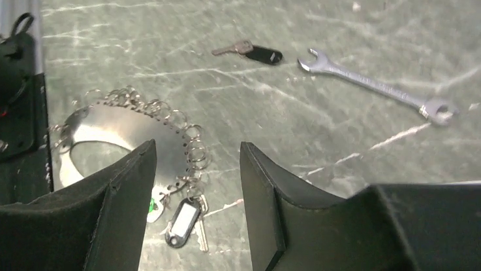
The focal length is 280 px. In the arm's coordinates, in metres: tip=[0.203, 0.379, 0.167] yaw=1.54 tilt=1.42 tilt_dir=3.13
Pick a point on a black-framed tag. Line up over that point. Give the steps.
Black-framed tag: at (184, 219)
Going straight down, the gripper lands at: (220, 211)
Gap right in the picture ≈ -0.036 m
Gap up in the picture ≈ -0.007 m
Picture right, in the arm's axes = (cos(yaw), sin(yaw)) = (cos(1.54), sin(1.54)) = (0.031, 1.000)
Picture up, in the arm's axes = (-sin(yaw), cos(yaw)) = (-1.000, 0.031)
Move = gap right × picture right + gap up × picture up = -0.036 × (0.031, 1.000) + (-0.007) × (-1.000, 0.031) = (0.006, -0.036) m
Goal = tip + move = (0.203, 0.379) + (0.006, -0.036) = (0.209, 0.343) m
Length of the move = √(0.006² + (-0.036)²) = 0.036 m
Lined up before moving (within 0.02 m)? 0.036 ≥ 0.02, so no
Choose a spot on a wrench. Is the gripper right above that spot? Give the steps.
Wrench: at (378, 88)
Going straight down, the gripper lands at: (220, 211)
Gap right in the picture ≈ 0.184 m
Gap up in the picture ≈ 0.129 m
Picture right, in the arm's axes = (cos(yaw), sin(yaw)) = (cos(1.54), sin(1.54)) = (0.031, 1.000)
Picture up, in the arm's axes = (-sin(yaw), cos(yaw)) = (-1.000, 0.031)
Move = gap right × picture right + gap up × picture up = 0.184 × (0.031, 1.000) + 0.129 × (-1.000, 0.031) = (-0.123, 0.188) m
Goal = tip + move = (0.203, 0.379) + (-0.123, 0.188) = (0.080, 0.567) m
Length of the move = √((-0.123)² + 0.188²) = 0.225 m
Lined up (within 0.02 m)? 0.225 ≥ 0.02, so no
